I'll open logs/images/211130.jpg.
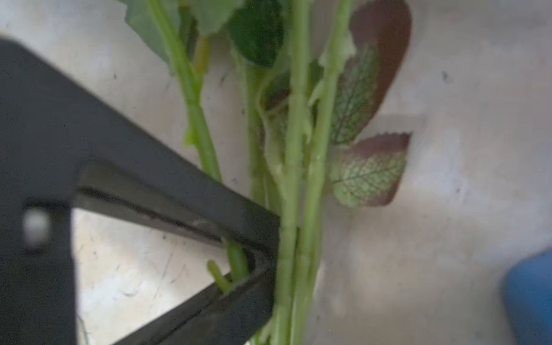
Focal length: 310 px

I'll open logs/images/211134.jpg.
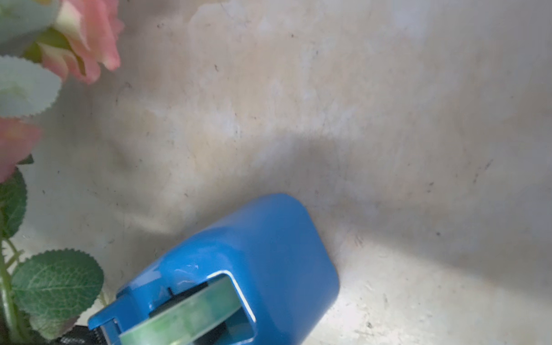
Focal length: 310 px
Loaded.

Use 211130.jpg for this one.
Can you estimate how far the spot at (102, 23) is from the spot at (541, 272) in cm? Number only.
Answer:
16.6
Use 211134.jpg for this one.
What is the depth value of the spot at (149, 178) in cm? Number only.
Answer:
18.2
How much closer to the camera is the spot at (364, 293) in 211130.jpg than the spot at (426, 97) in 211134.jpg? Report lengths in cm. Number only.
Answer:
2.5
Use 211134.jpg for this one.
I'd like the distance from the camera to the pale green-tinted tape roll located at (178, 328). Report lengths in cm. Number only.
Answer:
10.3
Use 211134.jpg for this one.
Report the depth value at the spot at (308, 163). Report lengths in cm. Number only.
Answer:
13.7
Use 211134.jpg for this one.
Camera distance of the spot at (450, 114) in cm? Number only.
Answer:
11.0
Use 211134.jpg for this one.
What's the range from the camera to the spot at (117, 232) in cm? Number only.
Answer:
20.2
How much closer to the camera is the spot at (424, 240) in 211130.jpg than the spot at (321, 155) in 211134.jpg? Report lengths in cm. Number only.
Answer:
5.0
